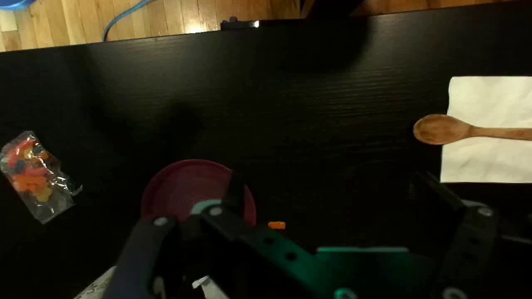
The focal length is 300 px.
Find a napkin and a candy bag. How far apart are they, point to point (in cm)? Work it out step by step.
Napkin: at (486, 166), depth ~ 48.1 cm
Candy bag: at (35, 179), depth ~ 50.6 cm
Difference in the image plane ~ 73.0 cm
Depth difference = 50.6 - 48.1 = 2.5 cm
Distance = sqrt(difference in the image plane**2 + depth difference**2) = sqrt(73.0**2 + 2.5**2) = 73.0 cm
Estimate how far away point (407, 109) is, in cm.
47.0
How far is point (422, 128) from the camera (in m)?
0.46
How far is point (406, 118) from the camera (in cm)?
47.3
